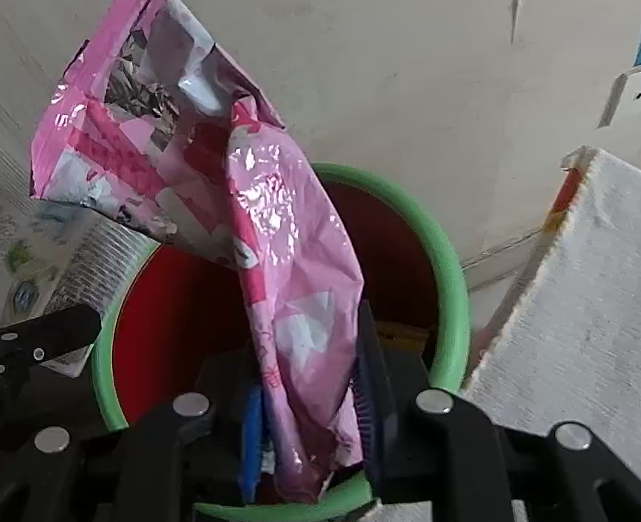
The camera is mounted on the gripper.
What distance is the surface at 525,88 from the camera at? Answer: 15.0 inches.
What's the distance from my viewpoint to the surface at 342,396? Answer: 4.0 inches.
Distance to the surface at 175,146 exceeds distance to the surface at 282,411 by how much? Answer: 1.3 inches.
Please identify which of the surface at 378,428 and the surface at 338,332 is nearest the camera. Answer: The surface at 378,428.
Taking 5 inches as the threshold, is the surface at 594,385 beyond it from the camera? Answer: Yes.
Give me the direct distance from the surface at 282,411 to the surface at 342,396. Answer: 0.6 inches.
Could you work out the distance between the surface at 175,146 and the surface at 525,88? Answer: 14.6 inches.
